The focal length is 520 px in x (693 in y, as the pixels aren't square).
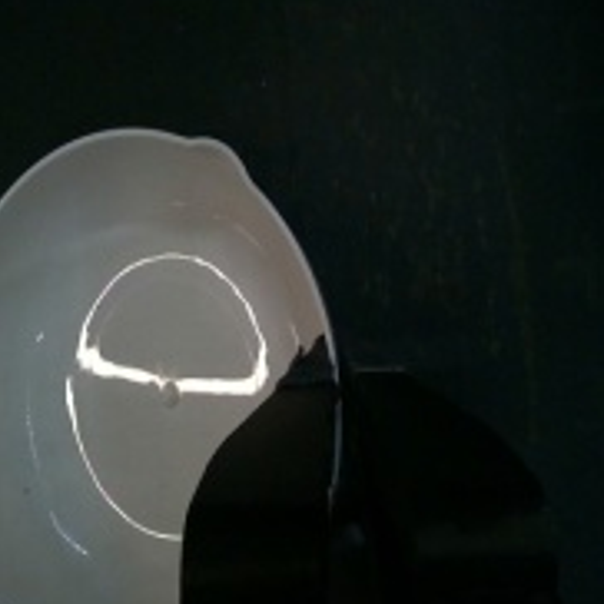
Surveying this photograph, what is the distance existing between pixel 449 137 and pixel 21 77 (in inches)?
4.98

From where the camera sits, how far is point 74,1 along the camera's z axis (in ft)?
0.505

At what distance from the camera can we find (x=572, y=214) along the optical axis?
0.478 feet

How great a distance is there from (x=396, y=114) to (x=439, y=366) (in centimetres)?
5.5

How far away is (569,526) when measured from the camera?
146 mm

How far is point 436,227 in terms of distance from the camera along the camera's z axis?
147 mm

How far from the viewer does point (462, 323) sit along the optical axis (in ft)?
0.480

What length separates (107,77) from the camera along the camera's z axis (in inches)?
6.02

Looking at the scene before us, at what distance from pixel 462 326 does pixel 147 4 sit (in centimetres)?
11.5

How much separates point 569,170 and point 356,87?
63 millimetres

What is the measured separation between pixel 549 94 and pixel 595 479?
0.083 m

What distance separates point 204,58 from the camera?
0.495ft

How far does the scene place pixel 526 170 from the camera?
146 millimetres

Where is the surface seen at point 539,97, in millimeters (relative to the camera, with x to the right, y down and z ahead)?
(68, -44, 146)

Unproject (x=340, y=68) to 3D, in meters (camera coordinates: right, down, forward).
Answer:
(0.011, -0.050, 0.149)

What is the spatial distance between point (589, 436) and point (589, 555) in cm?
2.6

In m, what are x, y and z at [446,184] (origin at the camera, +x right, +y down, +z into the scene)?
(0.041, -0.025, 0.147)

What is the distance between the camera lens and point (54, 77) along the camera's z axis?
15.4 centimetres
